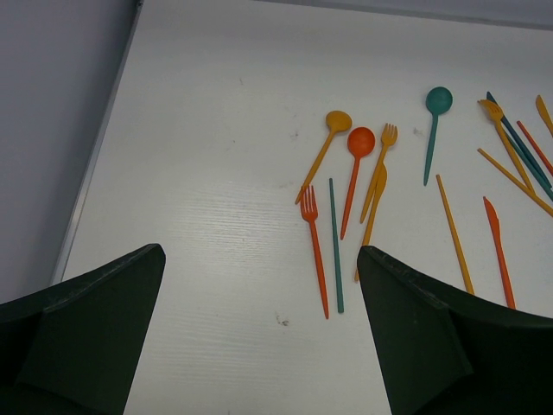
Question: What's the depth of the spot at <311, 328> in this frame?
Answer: It's roughly 41.5 cm from the lens.

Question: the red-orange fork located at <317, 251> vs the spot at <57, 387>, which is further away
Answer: The red-orange fork located at <317, 251>, by depth.

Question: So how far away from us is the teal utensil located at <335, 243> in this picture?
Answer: Depth: 45.3 cm.

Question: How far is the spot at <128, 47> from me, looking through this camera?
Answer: It's about 56.6 cm away.

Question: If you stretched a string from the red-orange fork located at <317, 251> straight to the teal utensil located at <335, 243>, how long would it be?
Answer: approx 2.8 cm

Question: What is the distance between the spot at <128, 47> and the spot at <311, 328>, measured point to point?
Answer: Looks like 53.5 cm.

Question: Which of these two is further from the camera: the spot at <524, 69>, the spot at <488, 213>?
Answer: The more distant is the spot at <524, 69>.

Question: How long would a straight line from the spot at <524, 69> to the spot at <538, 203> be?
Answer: Estimated: 25.8 cm.

